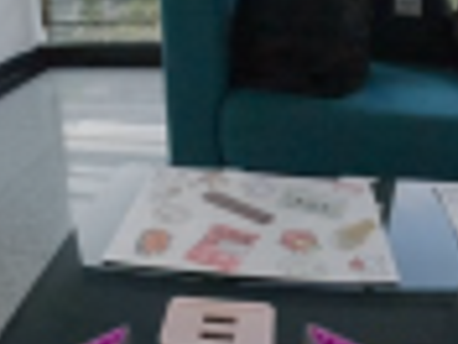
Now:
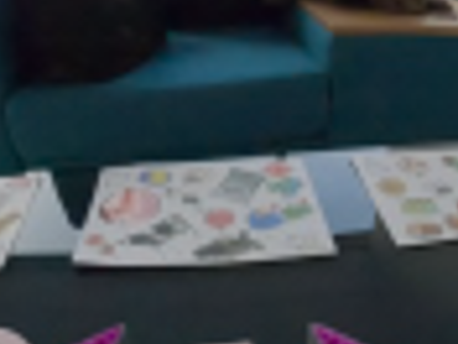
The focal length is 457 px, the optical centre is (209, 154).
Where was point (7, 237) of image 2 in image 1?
[373, 247]
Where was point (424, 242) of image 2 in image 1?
out of view
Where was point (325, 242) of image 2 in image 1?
out of view
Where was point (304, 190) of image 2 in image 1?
out of view
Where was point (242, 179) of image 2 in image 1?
out of view
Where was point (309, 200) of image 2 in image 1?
out of view
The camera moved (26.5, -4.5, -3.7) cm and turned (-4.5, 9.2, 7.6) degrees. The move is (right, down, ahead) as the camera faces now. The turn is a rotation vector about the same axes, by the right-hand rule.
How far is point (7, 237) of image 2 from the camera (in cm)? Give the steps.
Match in image 1: (373, 247)
Lens distortion: too large to triangulate
Depth by eye ≈ 38.8 cm
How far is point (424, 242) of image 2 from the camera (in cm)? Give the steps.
Match in image 1: out of view, so can't triangulate
Depth by eye ≈ 34.9 cm
